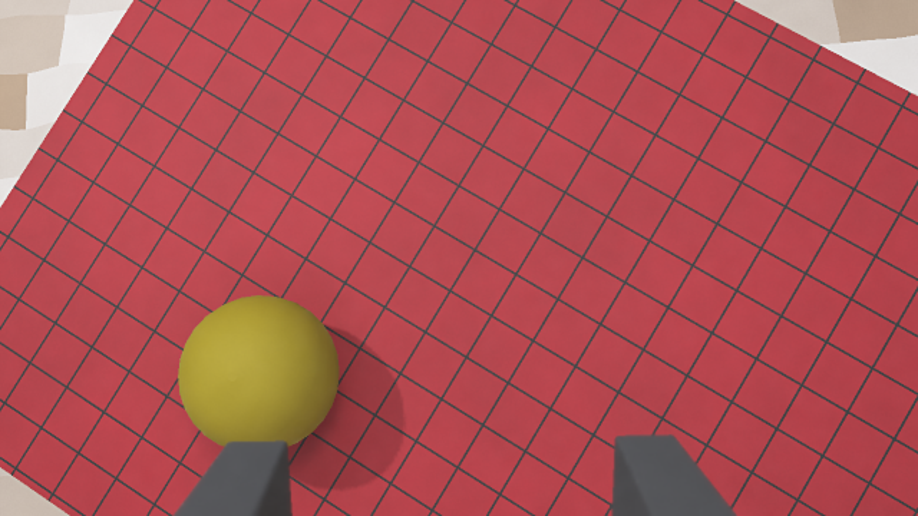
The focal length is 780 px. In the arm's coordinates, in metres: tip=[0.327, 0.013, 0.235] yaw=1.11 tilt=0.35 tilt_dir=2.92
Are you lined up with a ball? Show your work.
Ball: pixel (258, 371)
Where the gripper would land: (499, 396)
Error right in the picture ≈ -0.091 m
Error up in the picture ≈ 0.015 m
Picture right, in the arm's axes = (cos(yaw), sin(yaw)) = (cos(1.11), sin(1.11)) = (0.445, 0.896)
Picture up, in the arm's axes = (-sin(yaw), cos(yaw)) = (-0.896, 0.445)
Move = error right × picture right + error up × picture up = -0.091 × (0.445, 0.896) + 0.015 × (-0.896, 0.445) = (-0.054, -0.075) m
Target = tip + move = (0.327, 0.013) + (-0.054, -0.075) = (0.273, -0.062) m
Distance to move = √((-0.054)² + (-0.075)²) = 0.092 m
Lined up (within 0.02 m)? 0.092 ≥ 0.02, so no
